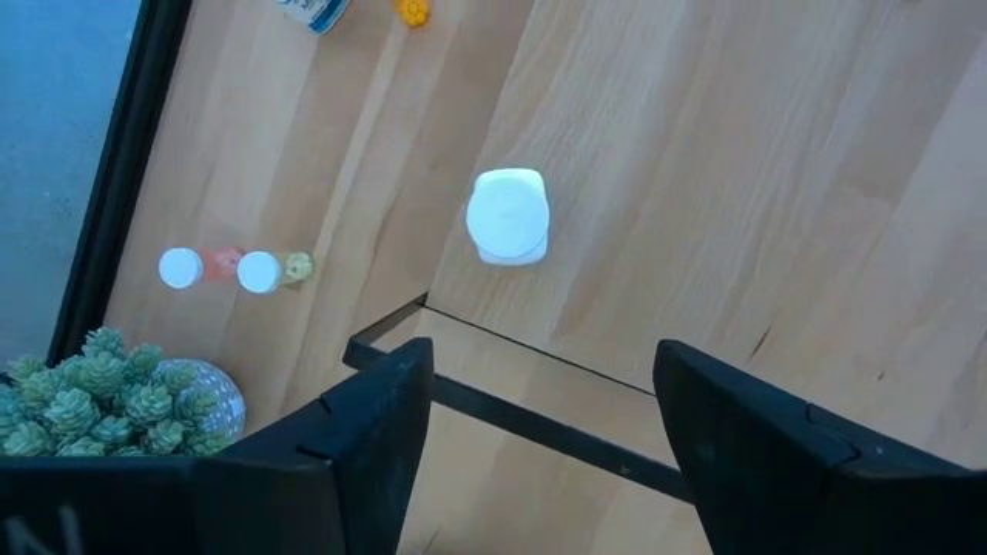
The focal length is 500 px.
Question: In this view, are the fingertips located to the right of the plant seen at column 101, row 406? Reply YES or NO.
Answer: YES

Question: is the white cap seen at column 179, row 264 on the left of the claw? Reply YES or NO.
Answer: YES

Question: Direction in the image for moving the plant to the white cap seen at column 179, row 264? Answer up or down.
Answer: up

